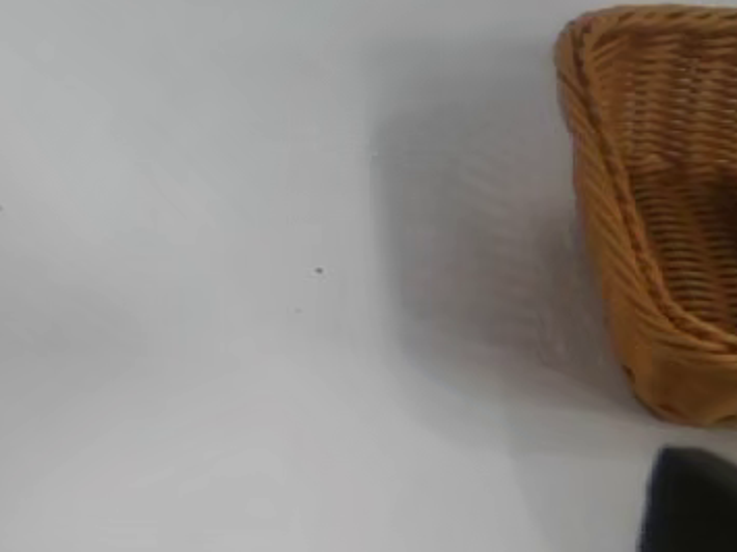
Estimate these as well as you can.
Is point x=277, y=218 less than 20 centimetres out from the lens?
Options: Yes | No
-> No
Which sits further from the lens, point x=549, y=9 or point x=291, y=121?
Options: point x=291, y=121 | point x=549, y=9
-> point x=549, y=9
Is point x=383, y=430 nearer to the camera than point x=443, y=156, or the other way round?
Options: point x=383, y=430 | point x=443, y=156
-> point x=383, y=430
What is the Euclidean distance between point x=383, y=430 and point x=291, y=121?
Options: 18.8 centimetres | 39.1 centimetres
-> 18.8 centimetres
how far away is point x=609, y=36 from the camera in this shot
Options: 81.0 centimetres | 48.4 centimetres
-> 48.4 centimetres
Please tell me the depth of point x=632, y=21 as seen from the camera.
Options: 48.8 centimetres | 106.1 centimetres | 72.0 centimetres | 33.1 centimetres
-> 48.8 centimetres
